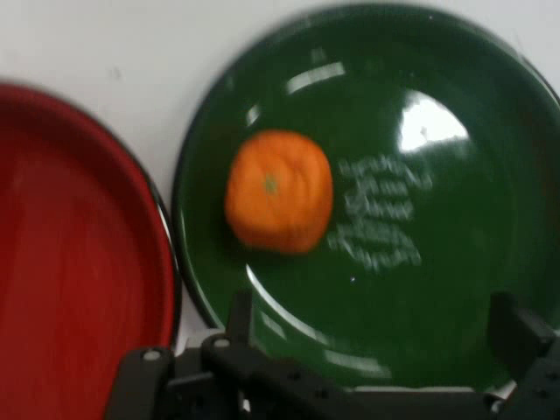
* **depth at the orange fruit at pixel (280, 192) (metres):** 0.266
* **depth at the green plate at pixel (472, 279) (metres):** 0.304
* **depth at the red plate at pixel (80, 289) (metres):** 0.313
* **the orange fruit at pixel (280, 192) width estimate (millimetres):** 59
